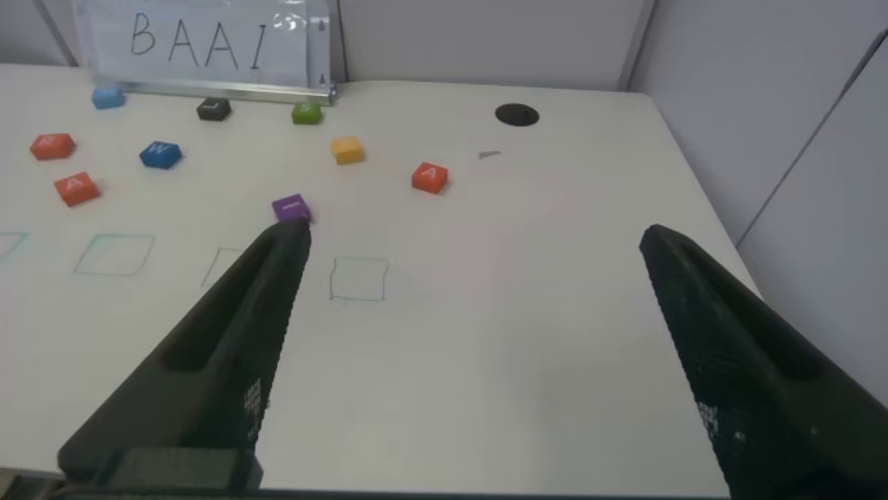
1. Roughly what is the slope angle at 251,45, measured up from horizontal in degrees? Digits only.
63
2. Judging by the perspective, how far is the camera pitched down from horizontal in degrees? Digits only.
46
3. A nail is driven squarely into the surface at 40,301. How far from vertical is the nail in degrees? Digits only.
0
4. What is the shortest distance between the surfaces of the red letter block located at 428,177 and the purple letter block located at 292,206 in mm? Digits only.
112
